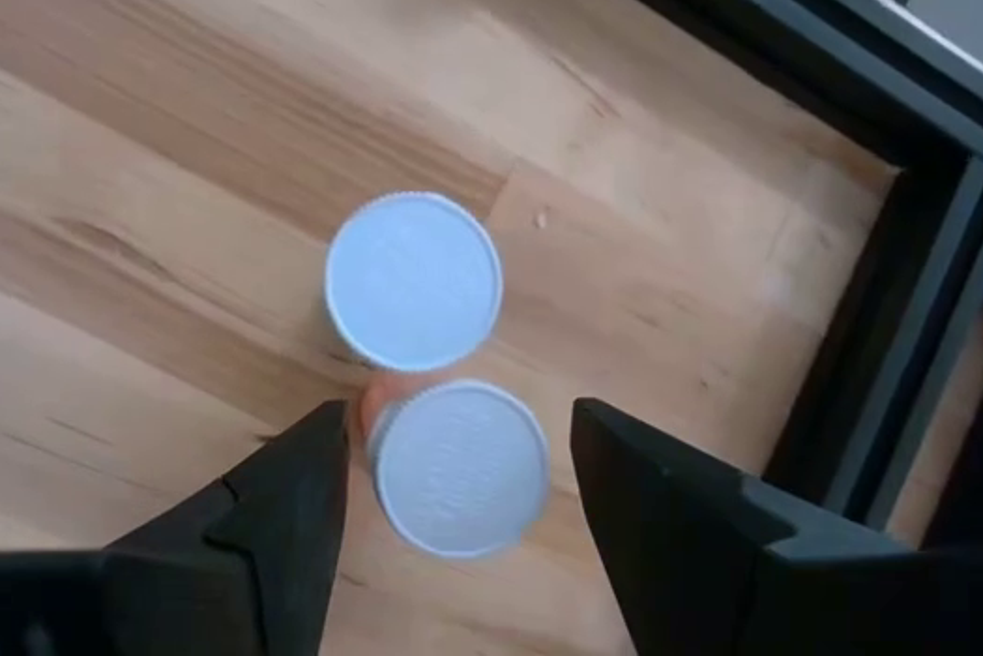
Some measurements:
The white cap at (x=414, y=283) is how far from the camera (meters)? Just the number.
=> 0.086
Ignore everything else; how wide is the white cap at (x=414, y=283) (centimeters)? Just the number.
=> 2.5
